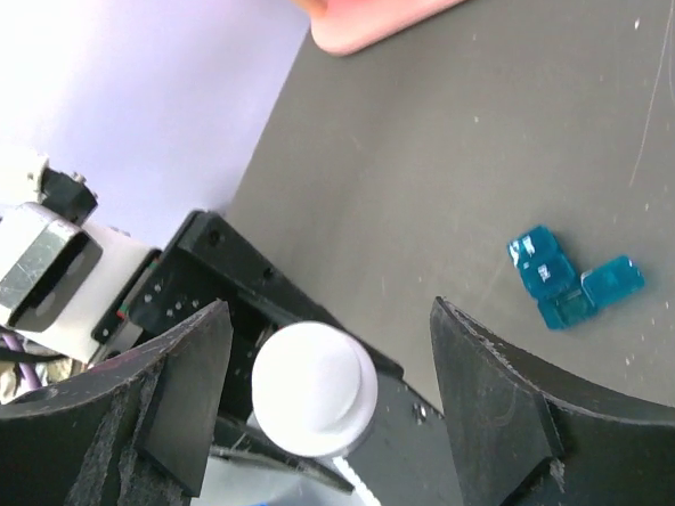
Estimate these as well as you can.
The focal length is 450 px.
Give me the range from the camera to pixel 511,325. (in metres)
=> 0.411 m.
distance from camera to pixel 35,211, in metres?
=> 0.161 m.
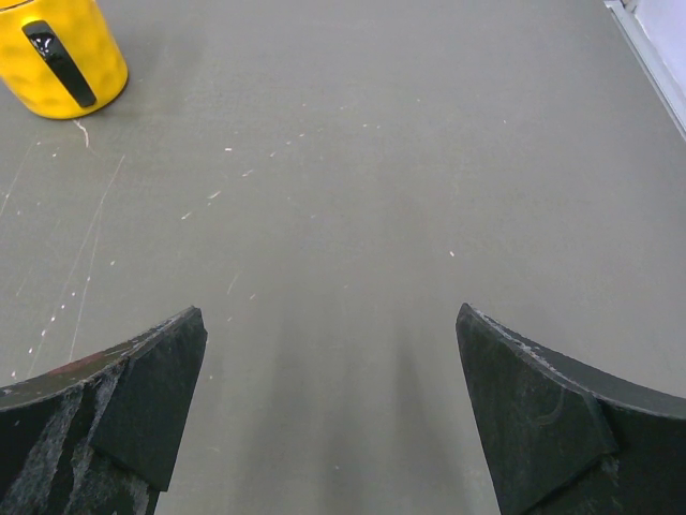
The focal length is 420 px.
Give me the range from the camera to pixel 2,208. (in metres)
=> 0.281 m.
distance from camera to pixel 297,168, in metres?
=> 0.288 m.
